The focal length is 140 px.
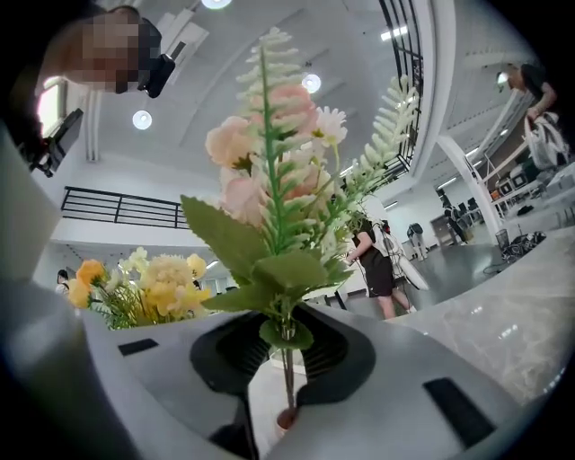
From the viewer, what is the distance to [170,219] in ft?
8.956

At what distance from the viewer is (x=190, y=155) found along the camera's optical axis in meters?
3.477

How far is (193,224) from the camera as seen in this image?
7.3cm

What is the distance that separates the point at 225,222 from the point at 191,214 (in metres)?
0.022

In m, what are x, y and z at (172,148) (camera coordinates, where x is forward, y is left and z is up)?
(3.079, 3.573, 2.587)

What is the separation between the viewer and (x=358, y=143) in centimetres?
452.4

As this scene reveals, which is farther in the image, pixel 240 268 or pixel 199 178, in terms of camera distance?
pixel 199 178

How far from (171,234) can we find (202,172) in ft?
7.389

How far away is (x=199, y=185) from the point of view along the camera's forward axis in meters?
3.570

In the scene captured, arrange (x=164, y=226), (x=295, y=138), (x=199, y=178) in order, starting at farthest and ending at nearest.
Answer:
(x=199, y=178) → (x=164, y=226) → (x=295, y=138)

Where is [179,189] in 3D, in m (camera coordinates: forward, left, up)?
(3.125, 3.042, 1.192)

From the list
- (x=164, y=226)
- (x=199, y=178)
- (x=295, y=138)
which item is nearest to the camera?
(x=295, y=138)

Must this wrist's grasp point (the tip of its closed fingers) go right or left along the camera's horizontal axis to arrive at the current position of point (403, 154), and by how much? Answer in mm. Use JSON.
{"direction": "right", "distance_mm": 3836}

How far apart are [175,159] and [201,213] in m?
5.024

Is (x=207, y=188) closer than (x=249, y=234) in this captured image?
No

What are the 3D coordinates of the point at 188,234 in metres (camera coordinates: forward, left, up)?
(2.851, 2.400, -0.085)

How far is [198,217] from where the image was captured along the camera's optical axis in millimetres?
73

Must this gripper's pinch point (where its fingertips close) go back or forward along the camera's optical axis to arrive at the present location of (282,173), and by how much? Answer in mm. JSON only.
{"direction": "back", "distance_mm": 24}

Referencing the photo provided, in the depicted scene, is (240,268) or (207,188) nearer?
(240,268)

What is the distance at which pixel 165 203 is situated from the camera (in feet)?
8.865

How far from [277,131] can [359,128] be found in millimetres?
6042

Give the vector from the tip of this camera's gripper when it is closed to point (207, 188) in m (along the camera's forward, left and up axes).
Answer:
(3.638, 2.488, 1.397)

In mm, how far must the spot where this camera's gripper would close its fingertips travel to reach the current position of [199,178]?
4747

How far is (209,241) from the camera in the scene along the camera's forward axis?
0.076m

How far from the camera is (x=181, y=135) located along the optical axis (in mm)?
2944

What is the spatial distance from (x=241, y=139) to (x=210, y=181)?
4764 mm

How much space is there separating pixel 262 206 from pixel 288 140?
44mm
